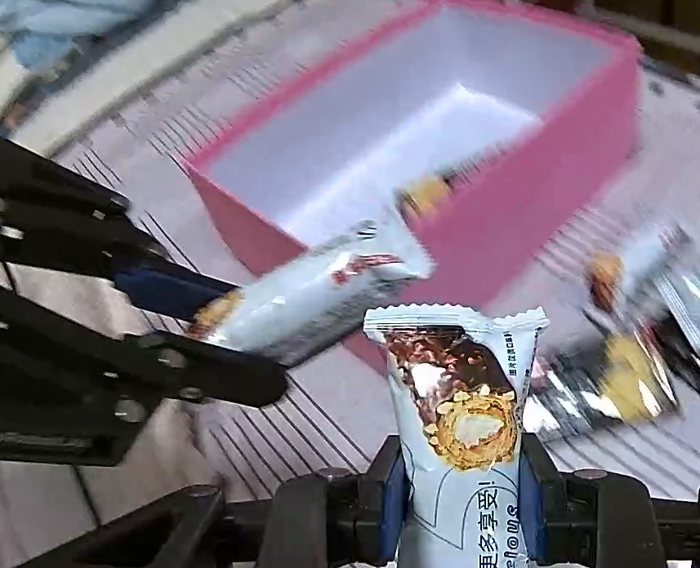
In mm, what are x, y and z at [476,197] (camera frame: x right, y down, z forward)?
(70, -49, 336)

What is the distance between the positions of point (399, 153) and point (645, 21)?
42.60 inches

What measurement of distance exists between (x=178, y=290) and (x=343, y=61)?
0.33 meters

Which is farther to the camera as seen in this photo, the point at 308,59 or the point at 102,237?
the point at 308,59

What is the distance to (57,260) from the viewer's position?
19.1 cm

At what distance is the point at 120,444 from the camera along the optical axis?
0.15m

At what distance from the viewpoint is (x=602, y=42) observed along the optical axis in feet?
1.33

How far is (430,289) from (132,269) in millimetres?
191

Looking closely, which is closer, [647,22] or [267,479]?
[267,479]

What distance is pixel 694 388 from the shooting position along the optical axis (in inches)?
12.10

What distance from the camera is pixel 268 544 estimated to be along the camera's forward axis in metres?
0.07

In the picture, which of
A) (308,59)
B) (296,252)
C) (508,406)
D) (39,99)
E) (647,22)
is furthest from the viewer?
(647,22)

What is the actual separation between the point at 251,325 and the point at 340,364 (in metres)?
0.21

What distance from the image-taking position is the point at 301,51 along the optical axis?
2.327 ft

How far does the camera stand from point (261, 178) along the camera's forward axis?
19.12 inches

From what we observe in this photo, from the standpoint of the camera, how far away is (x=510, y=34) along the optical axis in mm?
476

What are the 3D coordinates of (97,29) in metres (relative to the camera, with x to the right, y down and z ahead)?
(-0.468, -0.451, 0.960)

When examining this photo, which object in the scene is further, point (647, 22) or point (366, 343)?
point (647, 22)

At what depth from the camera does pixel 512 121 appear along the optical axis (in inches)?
20.61

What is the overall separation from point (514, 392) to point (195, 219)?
46.8 centimetres

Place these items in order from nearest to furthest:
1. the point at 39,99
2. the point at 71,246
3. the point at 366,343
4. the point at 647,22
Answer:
the point at 71,246 < the point at 366,343 < the point at 39,99 < the point at 647,22

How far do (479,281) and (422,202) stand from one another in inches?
4.18

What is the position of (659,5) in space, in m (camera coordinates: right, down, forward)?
(0.757, -0.732, 1.291)
